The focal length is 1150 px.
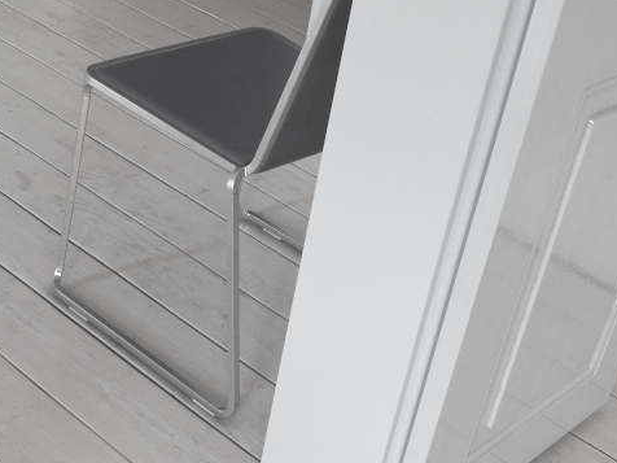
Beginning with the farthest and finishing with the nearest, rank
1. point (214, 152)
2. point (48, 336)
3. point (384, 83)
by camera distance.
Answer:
1. point (48, 336)
2. point (214, 152)
3. point (384, 83)

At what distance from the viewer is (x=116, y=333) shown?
2089mm

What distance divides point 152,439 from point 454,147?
776mm

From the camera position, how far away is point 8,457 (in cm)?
179

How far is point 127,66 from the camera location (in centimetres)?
204

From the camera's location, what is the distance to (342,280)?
1.62 meters

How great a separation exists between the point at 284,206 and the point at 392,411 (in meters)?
1.10

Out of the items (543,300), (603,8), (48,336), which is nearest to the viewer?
(603,8)

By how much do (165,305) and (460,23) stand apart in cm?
104

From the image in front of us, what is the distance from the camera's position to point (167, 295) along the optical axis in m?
2.27

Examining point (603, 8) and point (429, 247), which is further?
point (429, 247)

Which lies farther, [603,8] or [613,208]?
[613,208]

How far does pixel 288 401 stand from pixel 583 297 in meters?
0.48

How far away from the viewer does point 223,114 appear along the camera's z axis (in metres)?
1.96

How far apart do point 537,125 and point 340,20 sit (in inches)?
16.7

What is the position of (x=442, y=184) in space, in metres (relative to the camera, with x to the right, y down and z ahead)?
(0.17, -0.06, 1.46)

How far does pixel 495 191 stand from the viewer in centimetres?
140

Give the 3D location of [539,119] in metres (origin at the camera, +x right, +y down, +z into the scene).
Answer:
(0.27, -0.13, 1.37)

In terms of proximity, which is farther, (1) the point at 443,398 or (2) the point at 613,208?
(2) the point at 613,208

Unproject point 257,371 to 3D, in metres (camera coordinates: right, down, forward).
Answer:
(-0.09, 0.26, 2.11)

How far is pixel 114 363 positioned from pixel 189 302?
26 cm

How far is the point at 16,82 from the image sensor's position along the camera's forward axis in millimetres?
3012

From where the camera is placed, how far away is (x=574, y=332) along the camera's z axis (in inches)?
72.2
